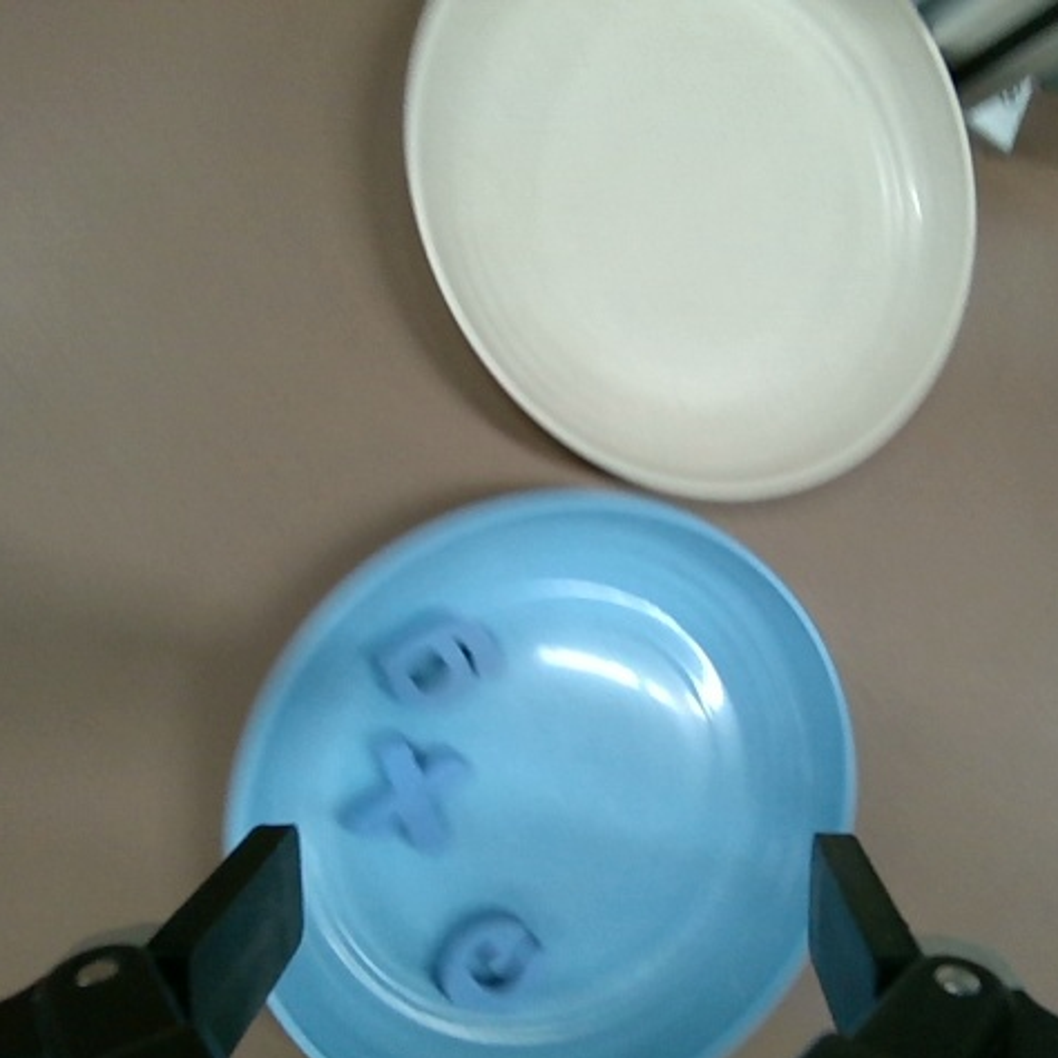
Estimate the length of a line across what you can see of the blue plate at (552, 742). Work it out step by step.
Physical size ~ 19.6 cm
Edges: (233, 782), (853, 782)
Size in the image = 853 - 233 = 620 px
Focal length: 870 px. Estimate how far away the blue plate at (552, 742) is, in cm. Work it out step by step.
Distance = focal length * physical size / size in the image = 870 * 19.6 / 620 = 27.5 cm
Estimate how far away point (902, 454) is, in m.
0.331
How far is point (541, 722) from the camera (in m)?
0.282
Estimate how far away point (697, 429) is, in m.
0.292
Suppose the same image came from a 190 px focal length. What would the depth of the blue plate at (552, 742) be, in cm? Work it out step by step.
Distance = focal length * physical size / size in the image = 190 * 19.6 / 620 = 6.0 cm
